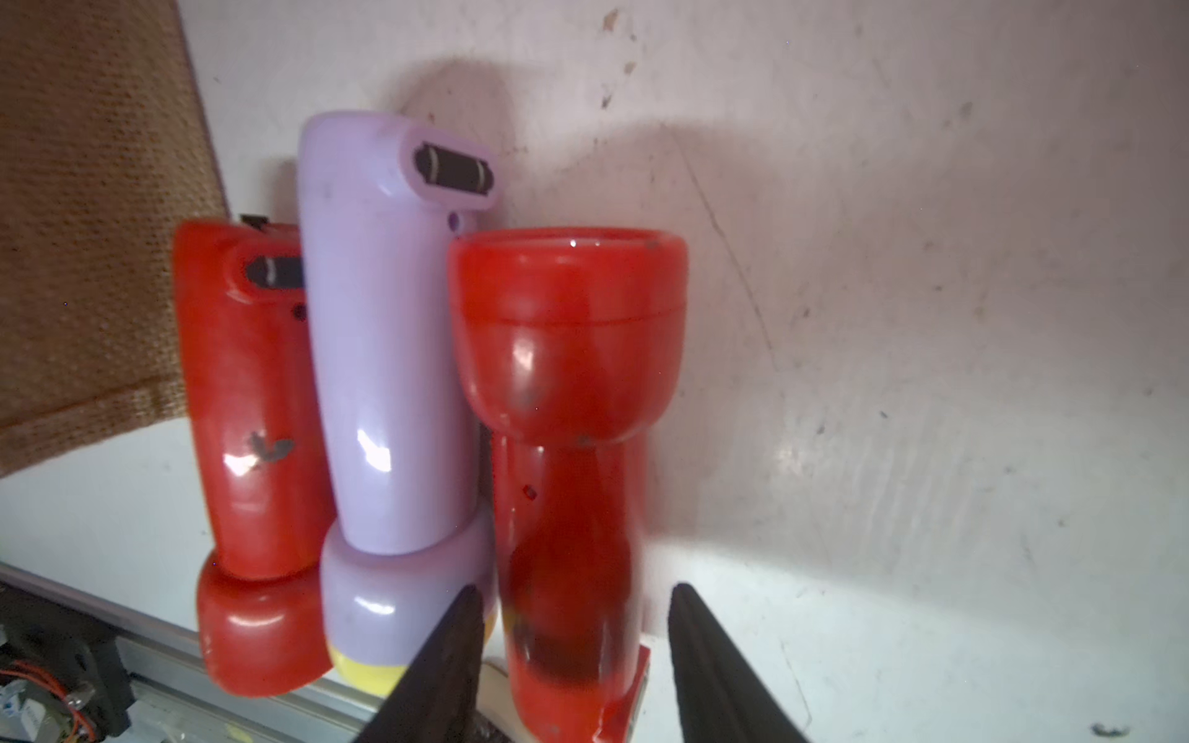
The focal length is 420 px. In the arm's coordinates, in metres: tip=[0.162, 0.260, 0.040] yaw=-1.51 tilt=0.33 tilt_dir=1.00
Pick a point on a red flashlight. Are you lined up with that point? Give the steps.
Red flashlight: at (565, 360)
Where the gripper would land: (581, 608)
Offset right in the picture ≈ 0.002 m
Offset up in the picture ≈ 0.059 m
Picture right, in the arm's axes = (cos(yaw), sin(yaw)) = (cos(-1.51), sin(-1.51)) = (0.061, -0.998)
Picture up, in the arm's axes = (-sin(yaw), cos(yaw)) = (0.998, 0.061)
Move = offset right × picture right + offset up × picture up = 0.002 × (0.061, -0.998) + 0.059 × (0.998, 0.061) = (0.059, 0.002) m
Target = tip + move = (0.162, 0.260) + (0.059, 0.002) = (0.221, 0.262) m
Distance to move = √(0.059² + 0.002²) = 0.059 m
Lined up (within 0.02 m)? 0.059 ≥ 0.02, so no
